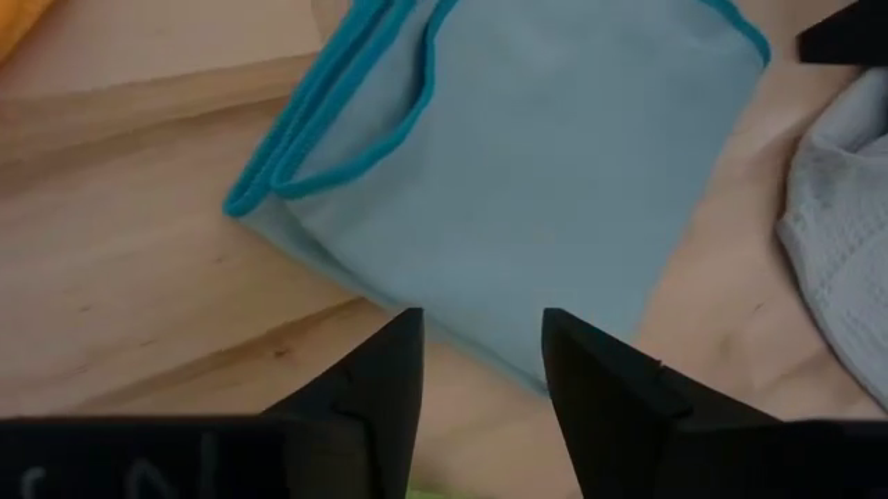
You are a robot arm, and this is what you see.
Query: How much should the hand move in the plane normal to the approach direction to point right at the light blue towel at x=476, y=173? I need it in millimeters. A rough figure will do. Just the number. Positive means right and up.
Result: (2, 22)
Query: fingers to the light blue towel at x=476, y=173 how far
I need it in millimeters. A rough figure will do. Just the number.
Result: 98
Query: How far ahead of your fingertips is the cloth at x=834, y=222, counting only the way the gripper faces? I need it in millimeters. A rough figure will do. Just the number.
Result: 159
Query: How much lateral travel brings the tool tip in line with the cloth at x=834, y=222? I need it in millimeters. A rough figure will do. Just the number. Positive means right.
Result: 220
